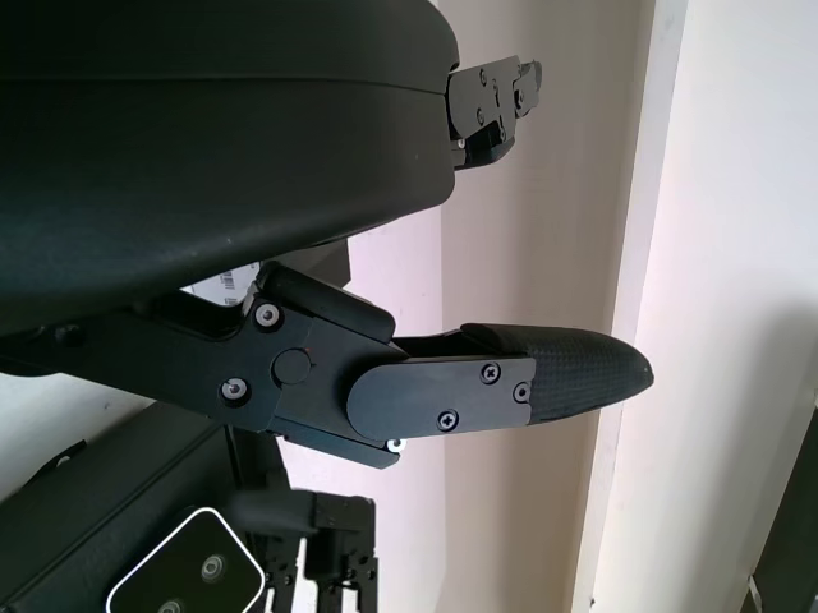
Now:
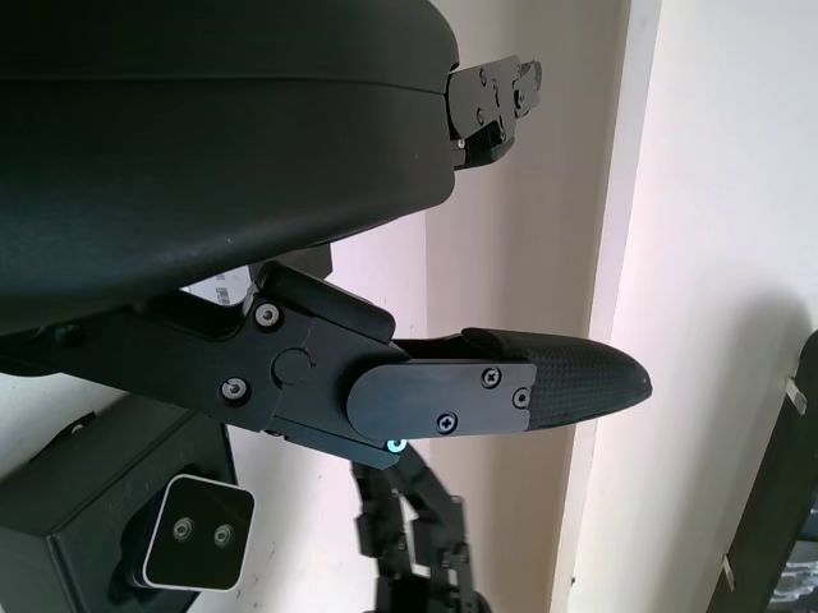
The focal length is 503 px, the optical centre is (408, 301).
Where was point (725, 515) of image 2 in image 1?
[750, 535]
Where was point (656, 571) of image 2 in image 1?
[676, 593]
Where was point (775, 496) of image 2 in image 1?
[806, 516]
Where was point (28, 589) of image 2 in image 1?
out of view
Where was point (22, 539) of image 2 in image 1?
out of view
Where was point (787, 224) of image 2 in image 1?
out of view
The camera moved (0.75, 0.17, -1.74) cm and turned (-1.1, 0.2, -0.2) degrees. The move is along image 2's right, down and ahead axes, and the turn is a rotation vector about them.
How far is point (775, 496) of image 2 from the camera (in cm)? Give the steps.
Same point in image 1: (806, 516)
Lens distortion: small
Corrected for the turn = (806, 516) rotated by (1.1, -0.2, 0.2) degrees = (799, 505)
Disparity in x = 799 - 775 = 24 px
Pixels from centre = 799 - 408 = 391 px
Depth = (focal length * move right - pixels from centre * move ahead) / disparity = (503 * 0.75 - 391 * (-1.74)) / 24 = (377.25 - (-680.34)) / 24 = 1057.59 / 24 = 44.1 cm
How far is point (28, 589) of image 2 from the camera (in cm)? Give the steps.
Same point in image 1: out of view, so can't triangulate
Depth by eye ~ 13.2 cm
